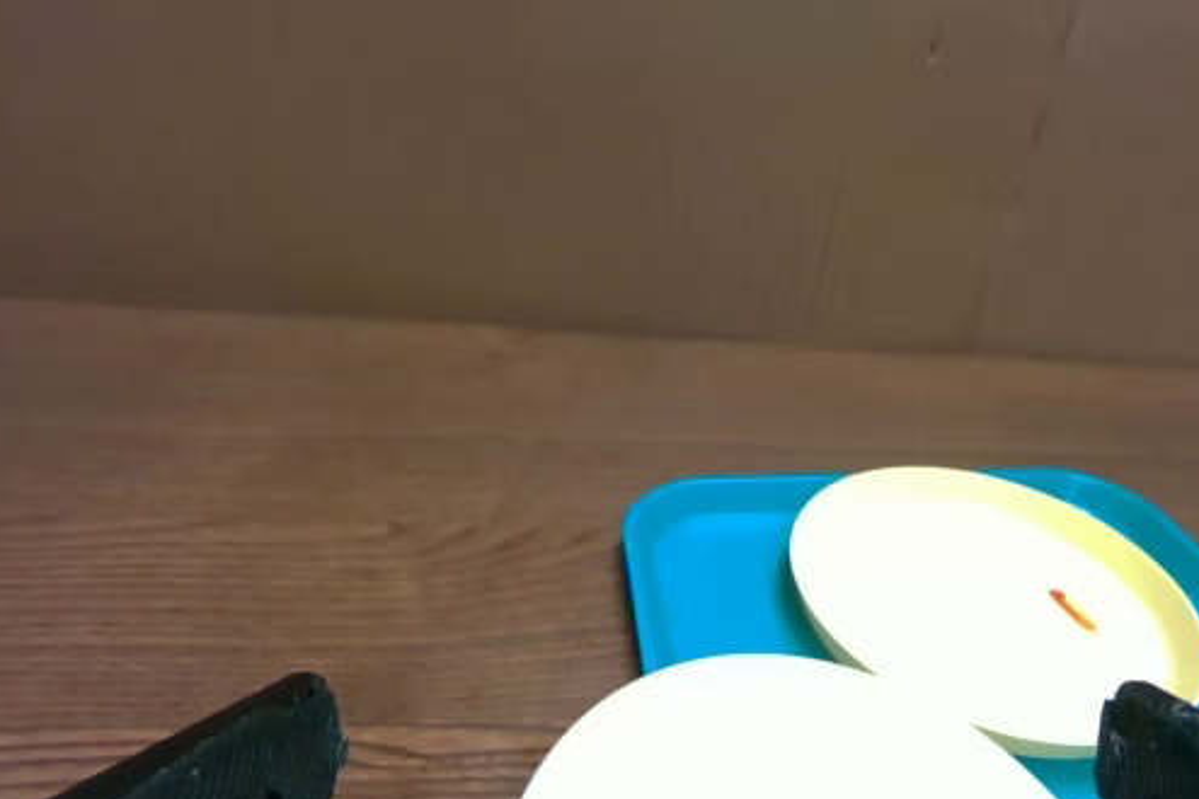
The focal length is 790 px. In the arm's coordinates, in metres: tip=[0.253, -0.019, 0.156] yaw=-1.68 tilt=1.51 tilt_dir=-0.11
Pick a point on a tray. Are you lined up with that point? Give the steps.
Tray: at (713, 594)
Spot straight below the gripper: below the image
Offset right in the image: about 0.018 m
Offset up in the image: about 0.210 m
Image right, in the arm's axes = (cos(yaw), sin(yaw)) = (cos(-1.68), sin(-1.68)) = (-0.109, -0.994)
Image up, in the arm's axes = (-sin(yaw), cos(yaw)) = (0.994, -0.109)
Move = offset right * image right + offset up * image up = 0.018 * (-0.109, -0.994) + 0.210 * (0.994, -0.109) = (0.207, -0.041) m
Goal = tip + move = (0.253, -0.019) + (0.207, -0.041) = (0.460, -0.060) m
Length of the move = sqrt(0.207^2 + (-0.041)^2) = 0.211 m
Lined up (within 0.02 m)? 0.211 >= 0.02, so no
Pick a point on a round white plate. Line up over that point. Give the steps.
Round white plate: at (756, 763)
Spot straight below the gripper: below the image
Offset right in the image: about 0.033 m
Offset up in the image: about 0.111 m
Image right, in the arm's axes = (cos(yaw), sin(yaw)) = (cos(-1.68), sin(-1.68)) = (-0.109, -0.994)
Image up, in the arm's axes = (-sin(yaw), cos(yaw)) = (0.994, -0.109)
Move = offset right * image right + offset up * image up = 0.033 * (-0.109, -0.994) + 0.111 * (0.994, -0.109) = (0.107, -0.045) m
Goal = tip + move = (0.253, -0.019) + (0.107, -0.045) = (0.360, -0.064) m
Length of the move = sqrt(0.107^2 + (-0.045)^2) = 0.116 m
Lined up before the move (within 0.02 m)? 0.116 >= 0.02, so no
